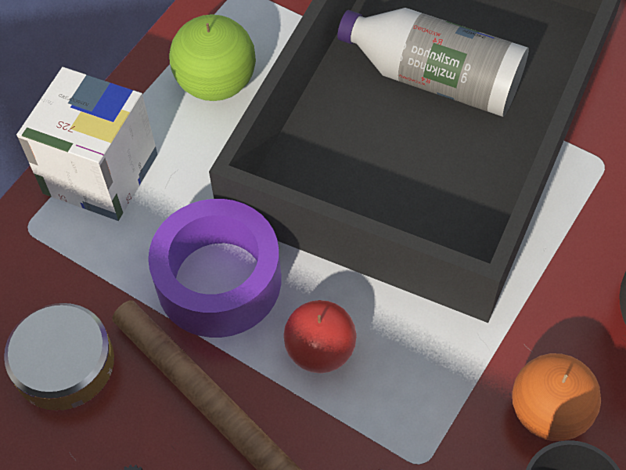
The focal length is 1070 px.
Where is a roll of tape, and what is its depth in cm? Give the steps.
Pixel: (200, 233)
Endpoints: (196, 202), (238, 333)
Apparent size = √((238 − 196)² + (333 − 202)²) = 138 px
Actual size ≈ 11.8 cm
Distance from the camera = focal length × actual size ÷ apparent size = 1070 × 11.8 ÷ 138 = 91.5 cm
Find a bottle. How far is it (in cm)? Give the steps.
Pixel: (439, 56)
Endpoints: (340, 23), (518, 83)
Apparent size = √((518 − 340)² + (83 − 23)²) = 188 px
Actual size ≈ 17.8 cm
Distance from the camera = focal length × actual size ÷ apparent size = 1070 × 17.8 ÷ 188 = 101.3 cm
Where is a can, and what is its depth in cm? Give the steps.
Pixel: (59, 356)
Endpoints: (30, 312), (89, 400)
Apparent size = √((89 − 30)² + (400 − 312)²) = 106 px
Actual size ≈ 8.8 cm
Distance from the camera = focal length × actual size ÷ apparent size = 1070 × 8.8 ÷ 106 = 88.8 cm
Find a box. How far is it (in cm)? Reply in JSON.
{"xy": [89, 142], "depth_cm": 90.1}
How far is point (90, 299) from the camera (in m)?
0.934
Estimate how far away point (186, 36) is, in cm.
98.9
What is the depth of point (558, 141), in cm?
91.6
